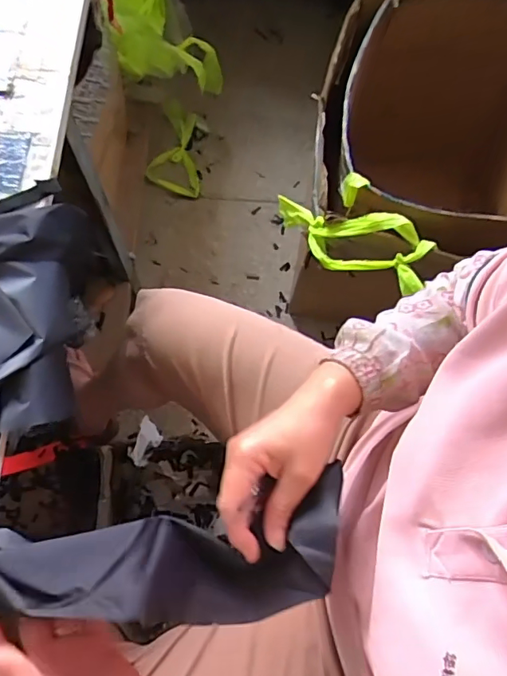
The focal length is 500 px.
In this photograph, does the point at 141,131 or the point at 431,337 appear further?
the point at 141,131

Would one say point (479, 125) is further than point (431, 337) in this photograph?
Yes

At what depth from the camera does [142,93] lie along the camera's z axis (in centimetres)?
130.0

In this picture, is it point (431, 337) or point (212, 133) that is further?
point (212, 133)

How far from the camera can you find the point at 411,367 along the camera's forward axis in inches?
16.95

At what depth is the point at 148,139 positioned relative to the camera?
4.464 feet

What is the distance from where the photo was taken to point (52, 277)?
1.762ft

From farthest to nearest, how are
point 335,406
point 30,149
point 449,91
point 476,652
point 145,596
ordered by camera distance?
point 449,91 > point 30,149 > point 335,406 > point 145,596 > point 476,652

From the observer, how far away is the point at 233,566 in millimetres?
377

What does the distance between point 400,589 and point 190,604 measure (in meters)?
0.15

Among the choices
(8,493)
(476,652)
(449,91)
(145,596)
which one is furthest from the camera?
(449,91)

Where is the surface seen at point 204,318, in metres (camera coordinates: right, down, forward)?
(-0.062, -0.025, 0.634)

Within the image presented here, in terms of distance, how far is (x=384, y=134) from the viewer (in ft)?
4.23

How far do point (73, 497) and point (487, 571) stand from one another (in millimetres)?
874

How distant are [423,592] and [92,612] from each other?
8.39 inches

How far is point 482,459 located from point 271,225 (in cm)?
116.5

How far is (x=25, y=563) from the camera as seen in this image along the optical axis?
395 mm

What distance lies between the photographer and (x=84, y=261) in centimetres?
105.1

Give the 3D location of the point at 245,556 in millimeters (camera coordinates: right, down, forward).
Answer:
(-6, 161, 371)

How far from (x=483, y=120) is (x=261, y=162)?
2.028 ft

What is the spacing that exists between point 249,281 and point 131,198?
39.0 cm

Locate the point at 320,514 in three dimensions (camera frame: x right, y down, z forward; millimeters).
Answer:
(52, 137, 391)

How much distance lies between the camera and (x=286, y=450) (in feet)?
1.25
